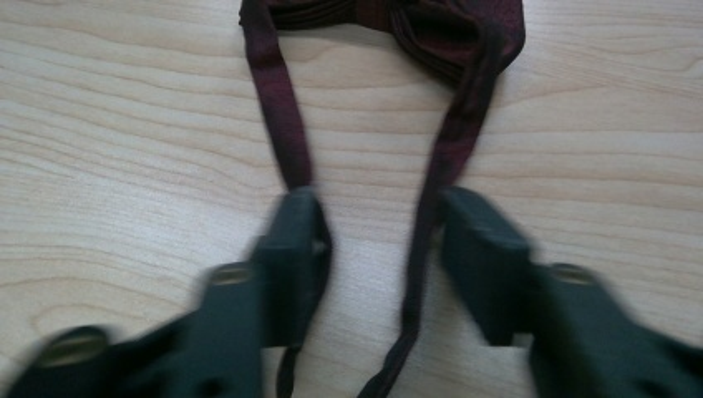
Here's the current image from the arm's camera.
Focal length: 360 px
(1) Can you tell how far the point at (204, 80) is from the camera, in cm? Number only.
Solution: 14.7
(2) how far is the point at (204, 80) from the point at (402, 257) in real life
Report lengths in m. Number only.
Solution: 0.107
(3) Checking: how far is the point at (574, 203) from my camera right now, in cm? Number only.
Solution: 12.0
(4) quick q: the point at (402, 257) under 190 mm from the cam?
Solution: yes
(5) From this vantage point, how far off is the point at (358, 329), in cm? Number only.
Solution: 10.2
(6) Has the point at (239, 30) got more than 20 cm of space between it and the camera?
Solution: no
